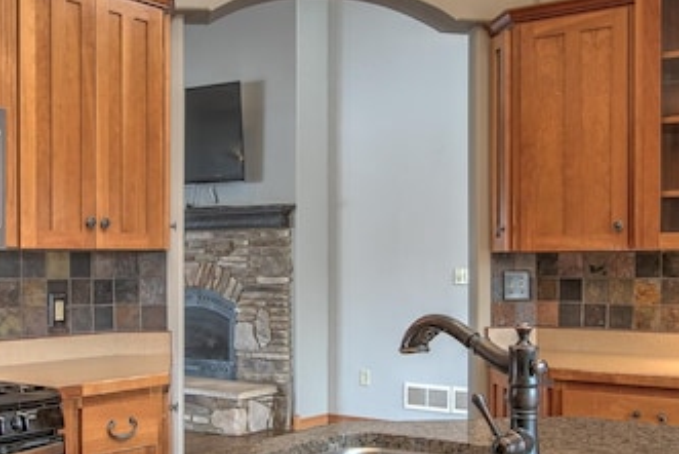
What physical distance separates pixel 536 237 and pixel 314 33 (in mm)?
3326

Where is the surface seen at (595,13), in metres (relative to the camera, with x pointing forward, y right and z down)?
(3.57, 0.97, -0.80)

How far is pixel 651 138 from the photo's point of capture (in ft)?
11.2

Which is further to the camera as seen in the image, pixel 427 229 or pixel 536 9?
pixel 427 229

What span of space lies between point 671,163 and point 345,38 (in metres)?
3.49

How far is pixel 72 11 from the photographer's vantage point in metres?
3.20

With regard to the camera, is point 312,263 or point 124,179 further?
point 312,263

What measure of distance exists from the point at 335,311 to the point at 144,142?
129 inches

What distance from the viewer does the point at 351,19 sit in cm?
649

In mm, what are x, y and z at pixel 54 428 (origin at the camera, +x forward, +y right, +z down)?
(2564, -796, 561)

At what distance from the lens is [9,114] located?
294 centimetres

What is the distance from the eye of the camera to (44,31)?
3113 mm

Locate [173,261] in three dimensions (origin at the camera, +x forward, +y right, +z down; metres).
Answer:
(3.62, -0.65, 0.14)

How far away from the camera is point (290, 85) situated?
645 cm

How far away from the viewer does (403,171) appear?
6.26 meters

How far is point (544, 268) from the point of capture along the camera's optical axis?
388cm

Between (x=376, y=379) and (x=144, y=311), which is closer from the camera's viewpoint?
(x=144, y=311)

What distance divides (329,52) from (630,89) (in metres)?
3.40

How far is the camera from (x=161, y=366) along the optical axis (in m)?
3.20

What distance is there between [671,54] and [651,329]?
105 cm

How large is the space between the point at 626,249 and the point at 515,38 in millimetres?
955
